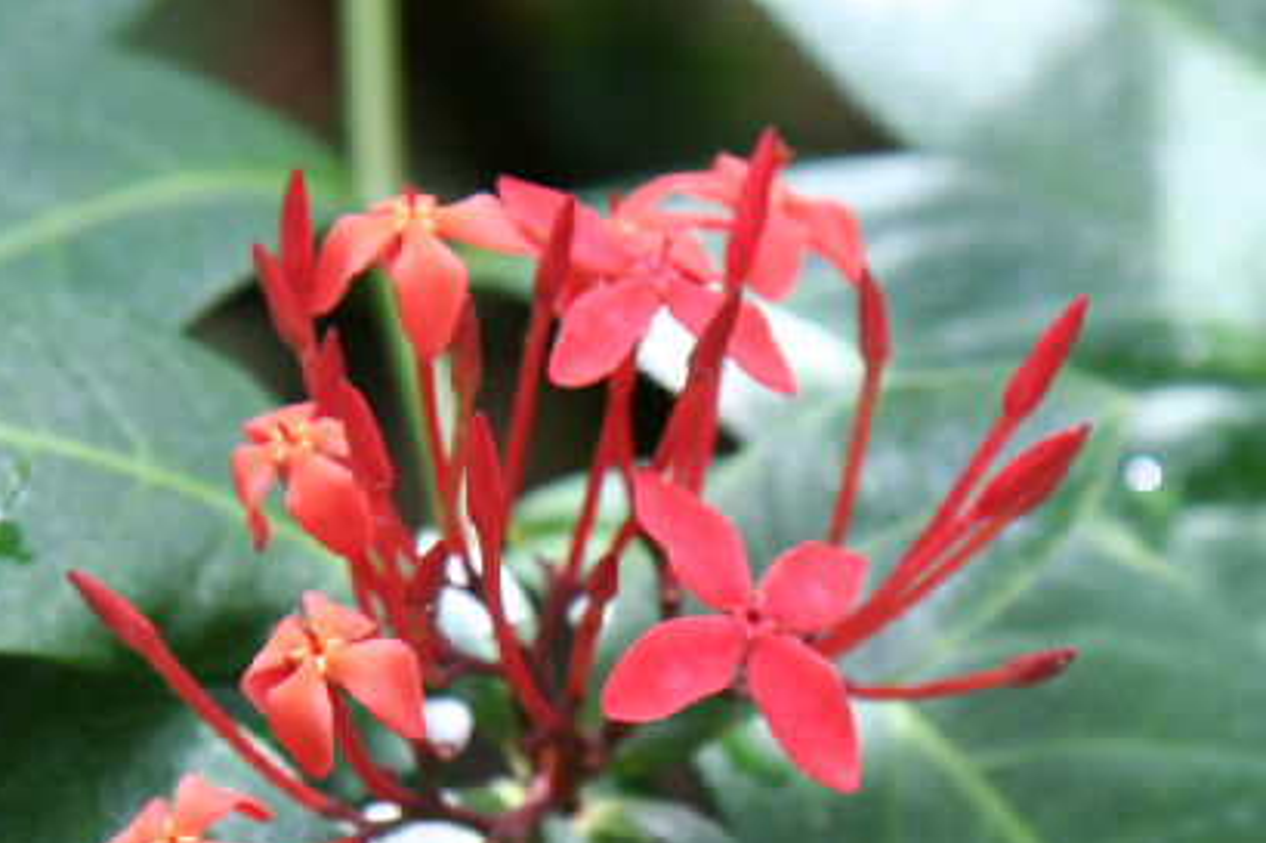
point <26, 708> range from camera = 24.8 cm
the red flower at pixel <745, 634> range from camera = 20.6 cm
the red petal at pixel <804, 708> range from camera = 20.3 cm
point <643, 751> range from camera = 24.9 cm
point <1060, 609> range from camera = 29.8 cm
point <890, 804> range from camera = 27.8 cm
